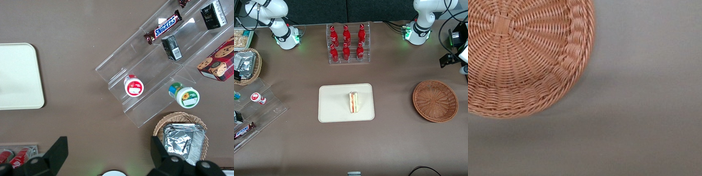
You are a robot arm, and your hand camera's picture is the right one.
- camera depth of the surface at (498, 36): 52.5 cm
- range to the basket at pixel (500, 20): 51.8 cm
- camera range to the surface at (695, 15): 55.0 cm
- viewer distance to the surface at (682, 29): 55.4 cm
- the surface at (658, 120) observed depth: 59.5 cm
